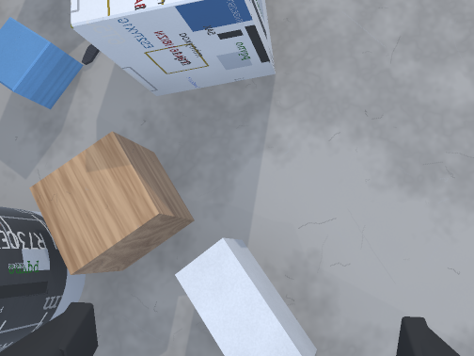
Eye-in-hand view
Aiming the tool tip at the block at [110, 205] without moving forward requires 5.8 cm to the left and 2.7 cm up.
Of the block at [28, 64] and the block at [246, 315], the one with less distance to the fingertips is the block at [246, 315].
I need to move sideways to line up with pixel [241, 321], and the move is 0.4 cm to the left.
